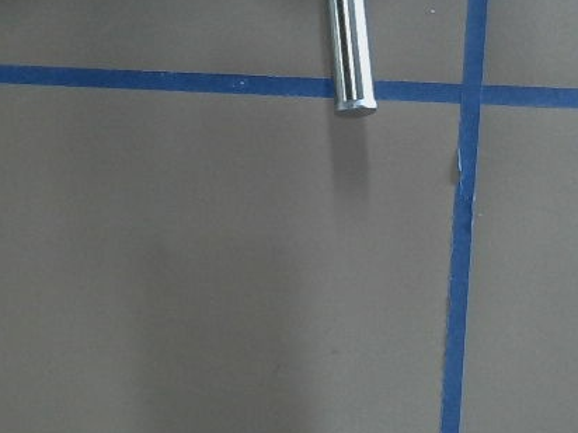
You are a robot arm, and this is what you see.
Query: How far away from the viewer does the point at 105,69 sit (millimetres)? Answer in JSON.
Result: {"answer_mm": 347}
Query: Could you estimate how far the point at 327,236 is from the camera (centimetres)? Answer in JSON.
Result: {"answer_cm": 34}
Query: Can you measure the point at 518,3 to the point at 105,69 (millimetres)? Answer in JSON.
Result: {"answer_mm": 217}
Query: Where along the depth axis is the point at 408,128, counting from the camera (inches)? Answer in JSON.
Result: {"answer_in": 13}
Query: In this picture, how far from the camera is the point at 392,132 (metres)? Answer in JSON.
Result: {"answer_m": 0.33}
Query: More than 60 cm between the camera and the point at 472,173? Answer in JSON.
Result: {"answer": false}
